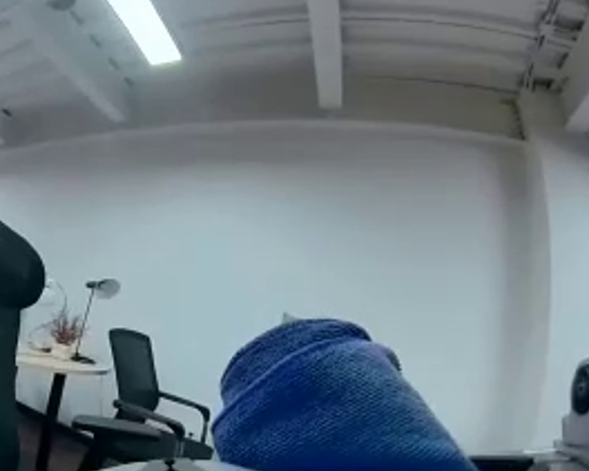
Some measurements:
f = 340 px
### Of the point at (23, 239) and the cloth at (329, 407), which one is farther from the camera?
the point at (23, 239)

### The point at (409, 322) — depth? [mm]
2039 mm

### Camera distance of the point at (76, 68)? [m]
1.979 m

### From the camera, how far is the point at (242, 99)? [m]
2.566 m

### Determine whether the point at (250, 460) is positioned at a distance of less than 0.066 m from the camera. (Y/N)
N

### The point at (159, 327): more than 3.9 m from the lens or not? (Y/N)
N

